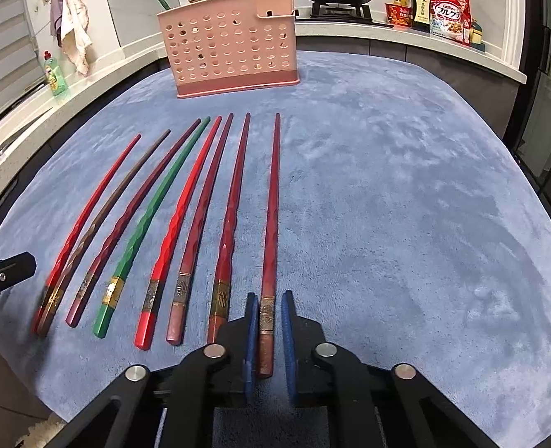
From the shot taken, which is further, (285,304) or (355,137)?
(355,137)

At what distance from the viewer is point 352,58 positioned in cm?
44.0

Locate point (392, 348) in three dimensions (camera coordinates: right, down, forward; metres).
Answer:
(0.057, 0.059, 0.103)

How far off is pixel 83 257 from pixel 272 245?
0.474 feet

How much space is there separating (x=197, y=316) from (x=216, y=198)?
8.7cm

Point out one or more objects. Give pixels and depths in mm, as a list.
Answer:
- pink perforated utensil holder (232, 51): 285 mm
- blue mat (413, 208): 159 mm

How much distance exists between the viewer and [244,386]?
63 mm

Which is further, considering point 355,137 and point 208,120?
point 208,120

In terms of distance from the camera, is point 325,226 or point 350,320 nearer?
point 350,320

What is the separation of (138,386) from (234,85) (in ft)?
1.20

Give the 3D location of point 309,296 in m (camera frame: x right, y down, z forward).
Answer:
(0.018, 0.037, 0.126)

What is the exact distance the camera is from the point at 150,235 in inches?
6.36

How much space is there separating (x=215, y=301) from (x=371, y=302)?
8.0 cm

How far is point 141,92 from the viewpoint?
0.42 metres

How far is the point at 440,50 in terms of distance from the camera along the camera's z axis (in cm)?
53.0

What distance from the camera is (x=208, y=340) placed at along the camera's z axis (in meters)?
0.11

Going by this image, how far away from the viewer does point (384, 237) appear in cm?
14.6

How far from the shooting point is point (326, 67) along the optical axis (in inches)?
15.25
